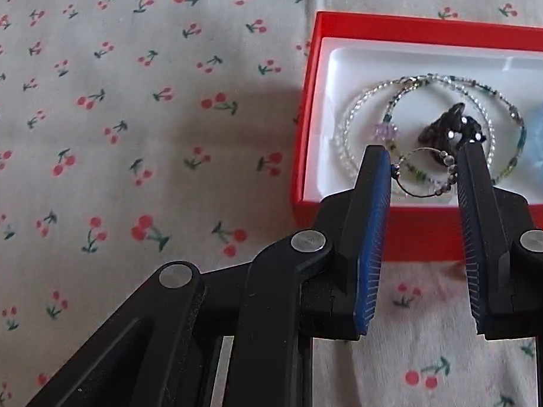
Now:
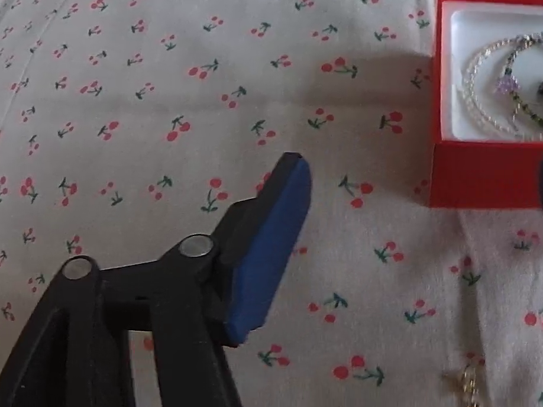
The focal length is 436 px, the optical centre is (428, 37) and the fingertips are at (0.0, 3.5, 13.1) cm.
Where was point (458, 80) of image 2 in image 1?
[331, 126]
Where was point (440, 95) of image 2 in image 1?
[307, 143]
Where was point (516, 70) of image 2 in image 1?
[396, 116]
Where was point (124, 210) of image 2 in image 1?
[15, 245]
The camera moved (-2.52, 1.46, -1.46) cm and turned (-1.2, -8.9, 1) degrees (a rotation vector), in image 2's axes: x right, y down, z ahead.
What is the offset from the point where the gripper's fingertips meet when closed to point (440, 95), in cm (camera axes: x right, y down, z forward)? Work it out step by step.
In image 1: (307, 143)
Lens distortion: too large to triangulate
Depth by eye ≈ 16.4 cm
Right of the camera = (x − centre x) × depth ÷ focal length = (440 − 428) × 16.4 ÷ 436 = 0.5 cm
Down from the camera = (y − centre y) × depth ÷ focal length = (95 − 37) × 16.4 ÷ 436 = 2.2 cm
From the fingertips = (right, down, depth) − fingertips = (0.5, 2.2, 16.4) − (0.0, 3.5, 13.1) = (0.5, -1.3, 3.3) cm
If I closed now, would that point be between the fingertips? no
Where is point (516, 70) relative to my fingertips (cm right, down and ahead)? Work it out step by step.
In image 1: (396, 116)
Lens distortion: small
With the camera's turn undone = (396, 116) rotated by (1.2, 8.9, -1) degrees = (465, 107)
Disparity in x = 465 − 516 = -51 px
Pixels from centre = 465 − 428 = 37 px
Depth = (focal length × move right − pixels from centre × move ahead) ÷ disparity = (436 × (-2.52) − 37 × (-1.46)) ÷ (-51) = (-1098.72 − (-54.02)) ÷ (-51) = -1044.7 ÷ (-51) = 20.5 cm
Right of the camera = (x − centre x) × depth ÷ focal length = (516 − 428) × 20.5 ÷ 436 = 4.1 cm
Down from the camera = (y − centre y) × depth ÷ focal length = (70 − 37) × 20.5 ÷ 436 = 1.6 cm
From the fingertips = (right, down, depth) − fingertips = (4.1, 1.6, 20.5) − (0.0, 3.5, 13.1) = (4.1, -1.9, 7.4) cm
If I closed now, would that point be between the fingertips? no
